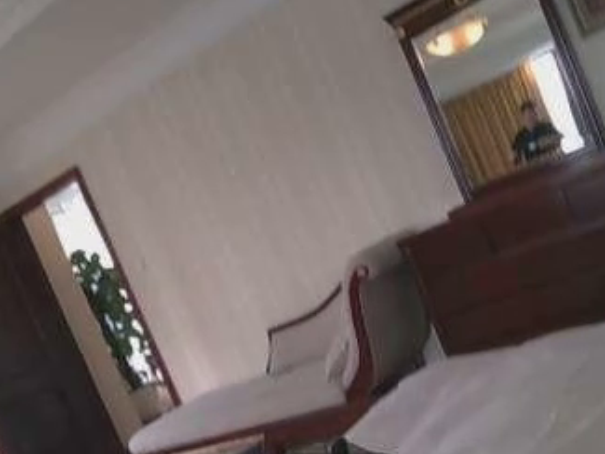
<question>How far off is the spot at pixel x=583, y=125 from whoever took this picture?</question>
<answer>325.0 cm</answer>
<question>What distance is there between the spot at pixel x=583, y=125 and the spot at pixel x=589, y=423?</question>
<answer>248.6 cm</answer>
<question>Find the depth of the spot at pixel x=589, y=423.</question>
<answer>101.7 cm</answer>
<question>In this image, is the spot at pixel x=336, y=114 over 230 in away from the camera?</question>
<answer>no</answer>
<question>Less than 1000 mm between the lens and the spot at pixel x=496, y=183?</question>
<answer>no</answer>
